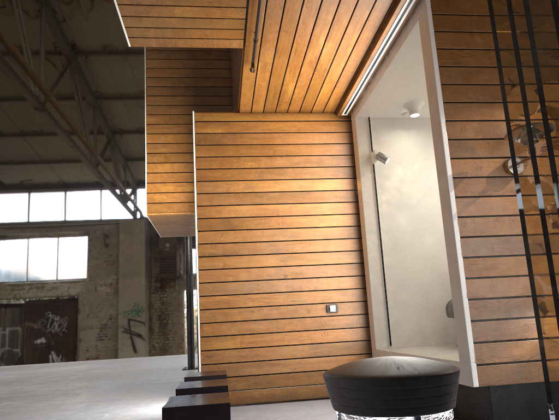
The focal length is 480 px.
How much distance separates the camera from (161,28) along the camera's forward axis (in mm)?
3743

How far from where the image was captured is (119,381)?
7838 millimetres

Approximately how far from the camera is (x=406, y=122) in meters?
5.32

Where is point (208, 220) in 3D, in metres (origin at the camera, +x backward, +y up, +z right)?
(-5.04, 0.14, -0.74)

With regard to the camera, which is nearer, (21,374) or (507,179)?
(507,179)

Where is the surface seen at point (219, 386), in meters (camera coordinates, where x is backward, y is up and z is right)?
(-3.20, -1.01, -0.40)

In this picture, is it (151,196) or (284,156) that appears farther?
(151,196)

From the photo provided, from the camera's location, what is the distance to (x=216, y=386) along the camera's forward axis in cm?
320

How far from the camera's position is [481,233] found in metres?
3.16

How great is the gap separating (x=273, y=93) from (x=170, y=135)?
2023 millimetres

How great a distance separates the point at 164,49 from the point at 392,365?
6575 millimetres

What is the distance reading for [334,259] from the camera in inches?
201

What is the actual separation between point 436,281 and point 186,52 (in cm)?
446

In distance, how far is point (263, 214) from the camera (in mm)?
5118

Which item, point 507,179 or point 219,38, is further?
point 219,38

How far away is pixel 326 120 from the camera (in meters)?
5.41

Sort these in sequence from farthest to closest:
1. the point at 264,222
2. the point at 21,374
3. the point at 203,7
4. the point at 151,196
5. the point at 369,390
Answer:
the point at 21,374 → the point at 151,196 → the point at 264,222 → the point at 203,7 → the point at 369,390

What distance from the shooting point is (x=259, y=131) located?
17.3 feet

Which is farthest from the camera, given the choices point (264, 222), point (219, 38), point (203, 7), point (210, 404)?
point (264, 222)

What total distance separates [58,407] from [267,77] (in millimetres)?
4187

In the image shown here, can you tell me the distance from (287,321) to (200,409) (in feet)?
8.32

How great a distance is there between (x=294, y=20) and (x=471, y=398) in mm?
3073

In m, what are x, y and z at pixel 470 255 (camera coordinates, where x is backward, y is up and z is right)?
(-3.12, -0.13, 1.24)
